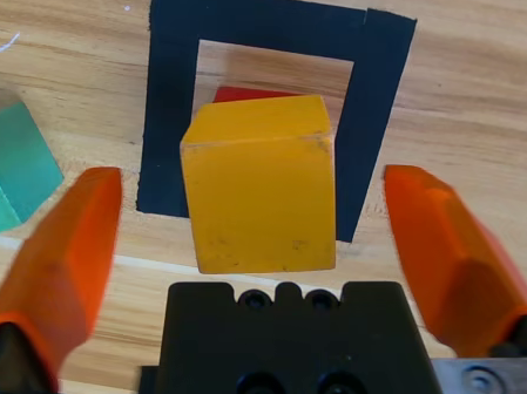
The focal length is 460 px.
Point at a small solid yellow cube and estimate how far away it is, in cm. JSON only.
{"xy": [255, 155], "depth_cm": 11.6}
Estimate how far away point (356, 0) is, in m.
0.175
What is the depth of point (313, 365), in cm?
6.9
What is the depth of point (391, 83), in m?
0.186
